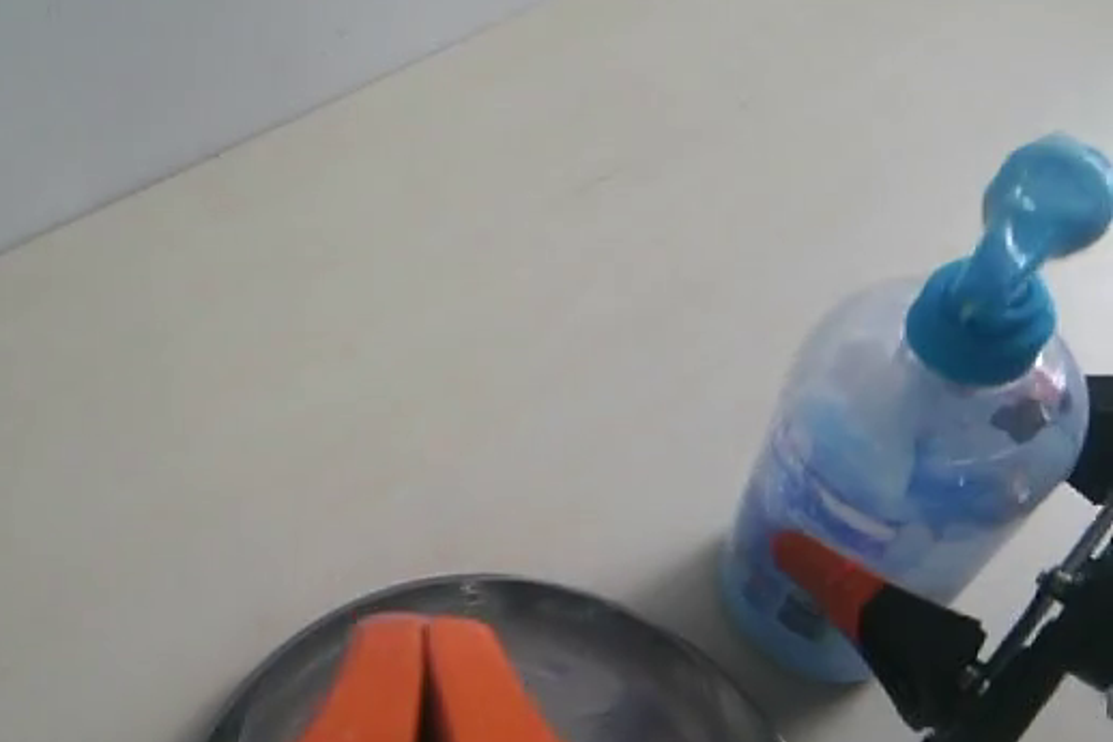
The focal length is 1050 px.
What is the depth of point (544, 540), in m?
0.485
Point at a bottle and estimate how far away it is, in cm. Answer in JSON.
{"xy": [897, 469], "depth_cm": 34.0}
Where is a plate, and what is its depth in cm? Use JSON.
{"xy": [598, 620], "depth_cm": 45.4}
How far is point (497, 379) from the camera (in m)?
0.533
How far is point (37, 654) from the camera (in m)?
0.449
